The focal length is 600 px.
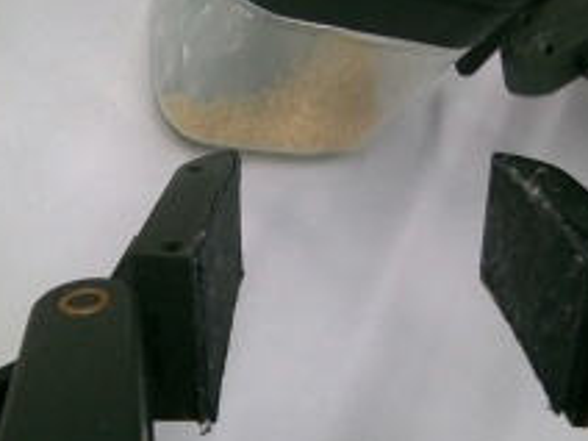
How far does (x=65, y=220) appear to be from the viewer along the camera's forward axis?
0.16m

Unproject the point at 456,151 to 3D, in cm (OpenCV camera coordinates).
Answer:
(6.0, -2.6, 22.1)

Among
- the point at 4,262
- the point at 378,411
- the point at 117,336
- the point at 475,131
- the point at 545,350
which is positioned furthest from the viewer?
the point at 475,131

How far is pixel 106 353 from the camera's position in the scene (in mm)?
63

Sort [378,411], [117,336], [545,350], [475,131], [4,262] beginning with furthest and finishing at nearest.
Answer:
[475,131] > [378,411] > [4,262] > [545,350] > [117,336]

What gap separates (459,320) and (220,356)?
0.13 metres

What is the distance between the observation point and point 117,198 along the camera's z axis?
6.62 inches

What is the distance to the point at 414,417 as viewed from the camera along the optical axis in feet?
0.59

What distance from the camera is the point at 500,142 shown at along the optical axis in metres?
0.23

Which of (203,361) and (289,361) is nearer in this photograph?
(203,361)

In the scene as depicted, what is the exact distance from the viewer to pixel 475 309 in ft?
0.66

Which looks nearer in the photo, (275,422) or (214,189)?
(214,189)

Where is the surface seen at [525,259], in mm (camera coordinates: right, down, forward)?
(35, 6, 91)

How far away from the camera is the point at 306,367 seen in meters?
0.17

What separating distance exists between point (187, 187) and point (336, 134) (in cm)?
9.8

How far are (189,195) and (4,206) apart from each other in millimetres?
89

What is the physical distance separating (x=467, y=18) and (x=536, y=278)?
72mm

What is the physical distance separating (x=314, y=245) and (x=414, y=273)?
0.04m

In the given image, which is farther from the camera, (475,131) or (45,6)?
(475,131)

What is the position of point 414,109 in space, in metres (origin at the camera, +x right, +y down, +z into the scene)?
(0.044, -0.041, 0.219)

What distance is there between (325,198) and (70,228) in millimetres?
77

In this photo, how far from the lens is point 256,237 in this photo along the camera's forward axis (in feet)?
0.59

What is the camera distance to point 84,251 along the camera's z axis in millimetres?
160
